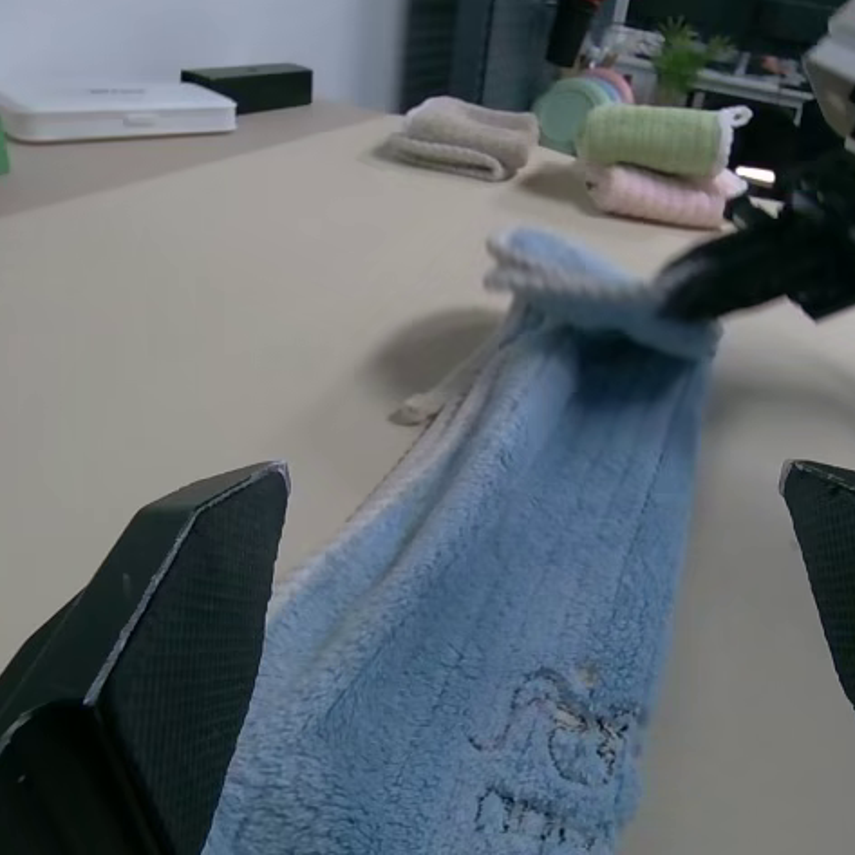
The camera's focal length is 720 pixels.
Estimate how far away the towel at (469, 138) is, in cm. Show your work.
Physical size ≈ 12.0 cm
Edge pixels: (404, 125), (530, 151)
Size in the image = √((530 − 404)² + (151 − 125)²) = 129 px
Distance = focal length × physical size / size in the image = 720 × 12.0 / 129 = 67.0 cm
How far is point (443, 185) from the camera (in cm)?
62.6
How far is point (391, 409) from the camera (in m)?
0.295
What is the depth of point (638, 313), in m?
0.305
